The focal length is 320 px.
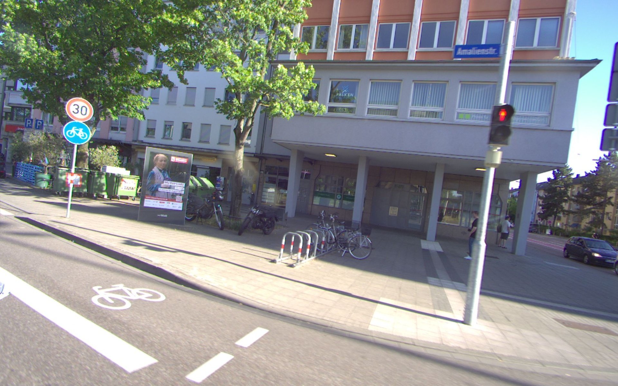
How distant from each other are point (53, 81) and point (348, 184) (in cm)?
2000

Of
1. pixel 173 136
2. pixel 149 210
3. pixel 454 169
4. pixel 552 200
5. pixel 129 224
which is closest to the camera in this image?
pixel 129 224

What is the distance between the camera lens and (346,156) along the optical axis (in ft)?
61.7

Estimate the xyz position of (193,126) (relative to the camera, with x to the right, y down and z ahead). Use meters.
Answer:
(-10.00, -6.20, 27.16)

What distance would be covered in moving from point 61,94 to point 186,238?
12.2m

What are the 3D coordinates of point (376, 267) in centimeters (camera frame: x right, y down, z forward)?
(177, 169, 845)

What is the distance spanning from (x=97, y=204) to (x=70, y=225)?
625 centimetres

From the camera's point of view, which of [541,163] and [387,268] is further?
[541,163]

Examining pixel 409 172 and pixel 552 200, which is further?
pixel 552 200

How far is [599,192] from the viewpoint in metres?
53.1

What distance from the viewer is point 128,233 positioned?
7836mm

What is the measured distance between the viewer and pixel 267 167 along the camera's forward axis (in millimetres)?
25447

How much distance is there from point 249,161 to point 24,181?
13819 millimetres

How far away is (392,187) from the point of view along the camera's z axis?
71.2 ft

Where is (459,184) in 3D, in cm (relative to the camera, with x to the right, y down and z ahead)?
(966, -106, 2053)

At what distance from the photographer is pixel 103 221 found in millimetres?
9115

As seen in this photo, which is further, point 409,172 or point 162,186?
point 409,172

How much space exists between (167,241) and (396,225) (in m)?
16.9

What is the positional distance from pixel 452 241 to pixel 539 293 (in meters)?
10.4

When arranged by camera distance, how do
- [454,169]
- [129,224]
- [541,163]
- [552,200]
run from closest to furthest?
[129,224], [541,163], [454,169], [552,200]

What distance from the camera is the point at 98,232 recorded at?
750 cm

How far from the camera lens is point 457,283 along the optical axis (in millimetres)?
7865

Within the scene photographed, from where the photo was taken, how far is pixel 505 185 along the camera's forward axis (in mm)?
19667
